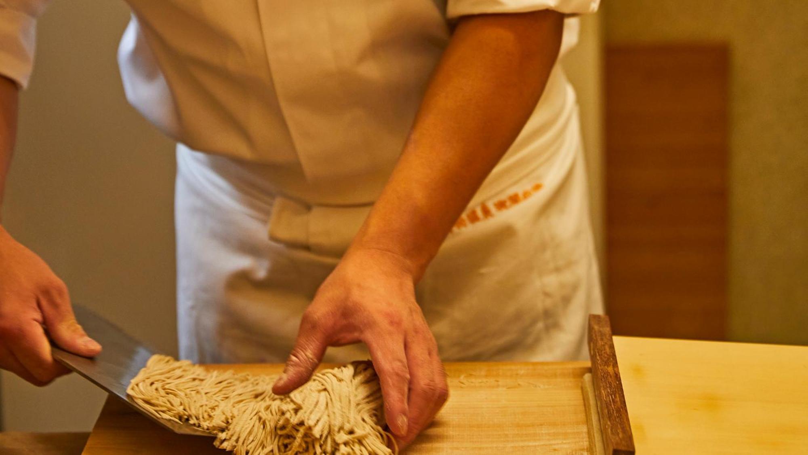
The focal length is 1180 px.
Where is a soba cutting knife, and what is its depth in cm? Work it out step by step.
Location: (114, 364)
Opposite edges: (73, 311), (211, 435)
Apparent span = √((211 − 73)² + (435 − 311)²) = 186 px
True span ≈ 15.8 cm
Depth = focal length × true span ÷ apparent span = 1180 × 15.8 ÷ 186 = 100.2 cm
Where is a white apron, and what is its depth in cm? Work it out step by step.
Location: (459, 291)
Opposite edges: (178, 269), (592, 246)
Apparent span = √((592 − 178)² + (269 − 246)²) = 415 px
True span ≈ 42.9 cm
Depth = focal length × true span ÷ apparent span = 1180 × 42.9 ÷ 415 = 122.0 cm
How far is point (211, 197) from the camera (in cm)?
124.3
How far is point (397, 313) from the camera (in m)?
0.936
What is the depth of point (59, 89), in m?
1.639
